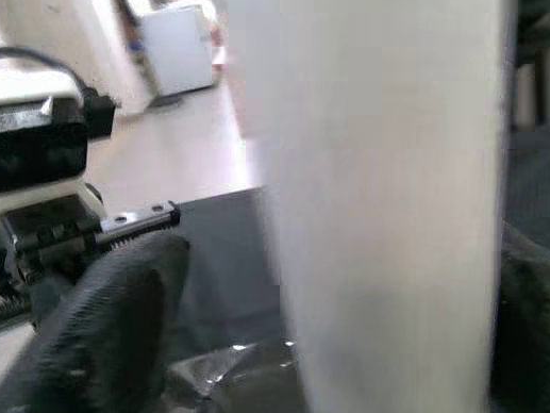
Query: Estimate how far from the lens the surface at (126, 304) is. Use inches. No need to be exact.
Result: Depth: 3 inches.
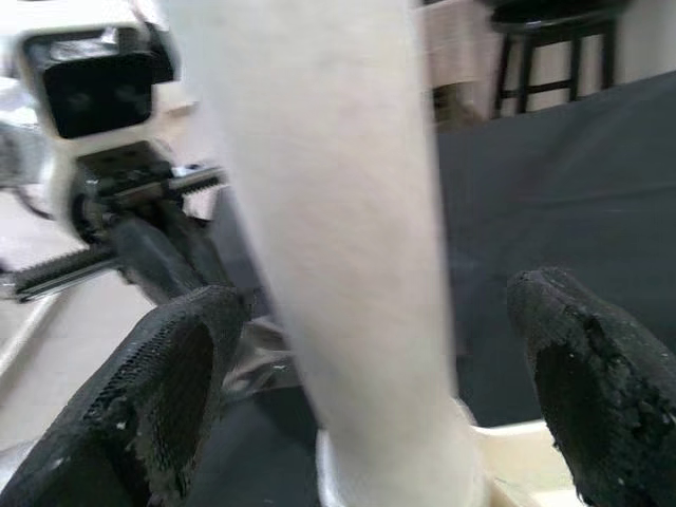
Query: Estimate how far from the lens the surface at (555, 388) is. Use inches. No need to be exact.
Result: Depth: 3 inches.
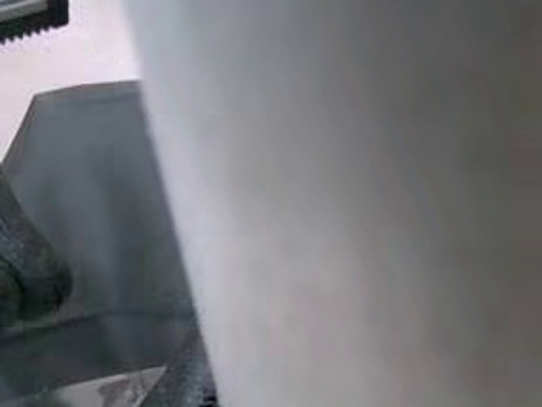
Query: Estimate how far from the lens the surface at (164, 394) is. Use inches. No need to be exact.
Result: Depth: 3 inches.
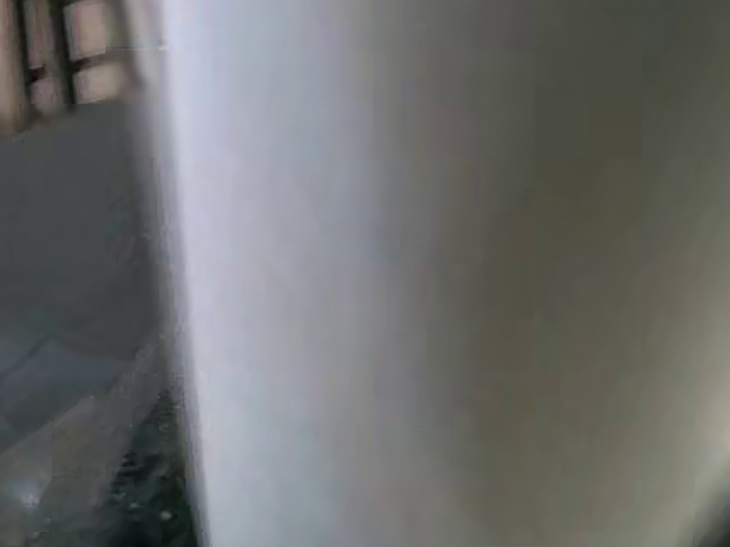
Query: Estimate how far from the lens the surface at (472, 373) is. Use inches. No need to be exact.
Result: Depth: 2 inches.
